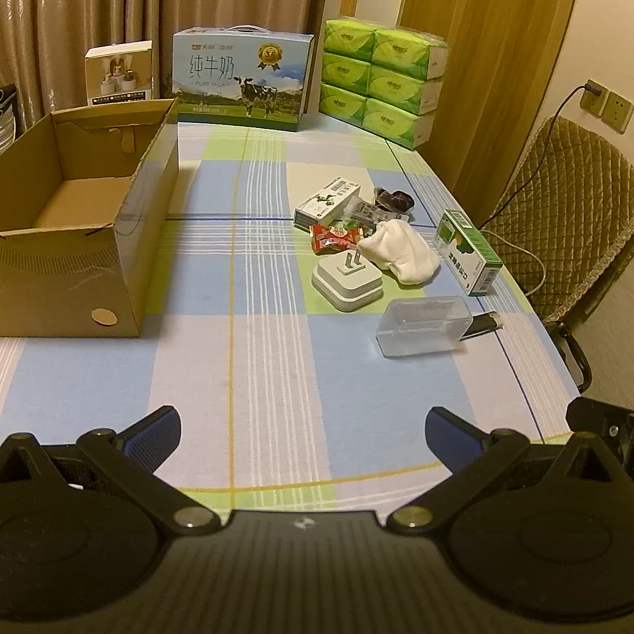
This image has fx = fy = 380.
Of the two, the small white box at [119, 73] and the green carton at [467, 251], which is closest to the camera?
The green carton
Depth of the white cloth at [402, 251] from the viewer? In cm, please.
43 centimeters
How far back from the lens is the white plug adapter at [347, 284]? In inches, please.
15 inches
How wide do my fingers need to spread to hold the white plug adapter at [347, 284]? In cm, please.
7 centimeters
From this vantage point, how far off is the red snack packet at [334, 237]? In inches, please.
18 inches
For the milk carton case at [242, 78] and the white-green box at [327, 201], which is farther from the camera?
The milk carton case
